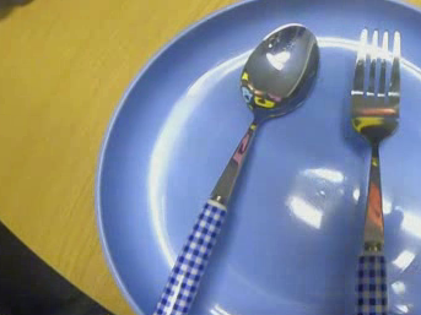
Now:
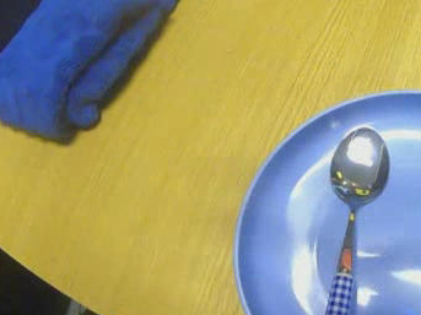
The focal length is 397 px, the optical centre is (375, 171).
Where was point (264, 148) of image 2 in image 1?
[181, 38]
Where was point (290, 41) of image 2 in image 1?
out of view
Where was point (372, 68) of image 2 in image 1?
out of view
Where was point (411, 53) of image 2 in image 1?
out of view
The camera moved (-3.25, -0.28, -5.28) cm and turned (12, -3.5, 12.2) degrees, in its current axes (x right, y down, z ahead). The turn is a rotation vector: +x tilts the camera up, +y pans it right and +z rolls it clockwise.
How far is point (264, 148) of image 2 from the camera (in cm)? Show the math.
Same point in image 1: (181, 38)
Lens distortion: too large to triangulate
Estimated depth: about 26.2 cm
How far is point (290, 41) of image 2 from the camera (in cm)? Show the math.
Same point in image 1: out of view, so can't triangulate
Estimated depth: about 30.5 cm
